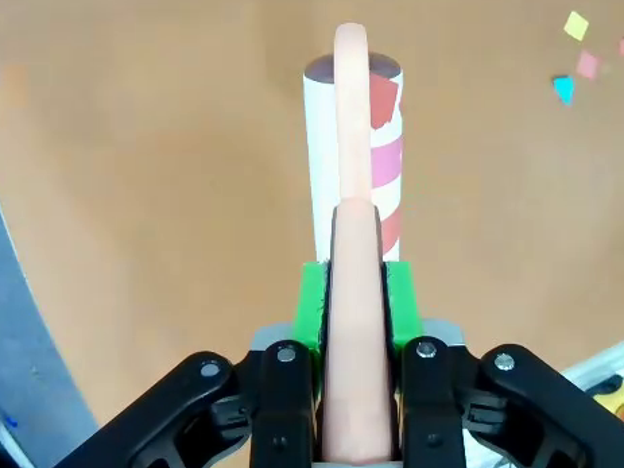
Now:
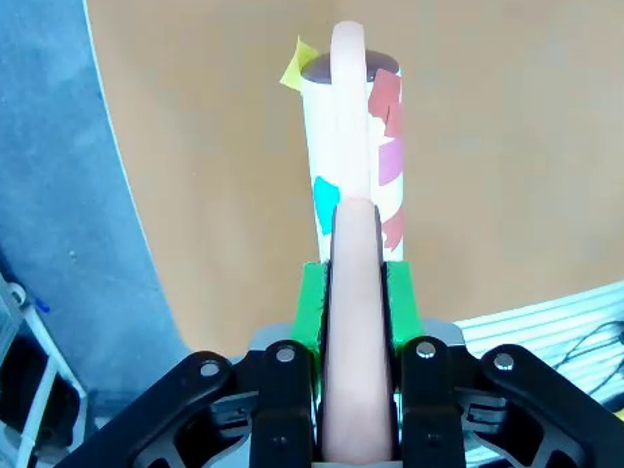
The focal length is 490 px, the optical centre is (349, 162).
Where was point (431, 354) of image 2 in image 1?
on the gripper
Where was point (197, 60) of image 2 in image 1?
[99, 223]
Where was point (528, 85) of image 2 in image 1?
[429, 210]
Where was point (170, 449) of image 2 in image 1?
on the gripper
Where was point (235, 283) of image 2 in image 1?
hidden
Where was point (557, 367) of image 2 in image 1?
hidden
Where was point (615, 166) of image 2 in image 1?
[534, 269]
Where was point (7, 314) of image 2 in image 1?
out of view
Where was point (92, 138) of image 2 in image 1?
hidden
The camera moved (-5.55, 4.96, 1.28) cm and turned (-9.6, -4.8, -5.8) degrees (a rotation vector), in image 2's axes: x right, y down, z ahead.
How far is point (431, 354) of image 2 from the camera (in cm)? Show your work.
Same point in image 1: it moves with the camera, so can't triangulate
Depth by eye ≈ 10.6 cm
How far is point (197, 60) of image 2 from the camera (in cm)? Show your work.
Same point in image 1: (99, 223)
Lens distortion: too large to triangulate
Depth by eye ≈ 37.6 cm
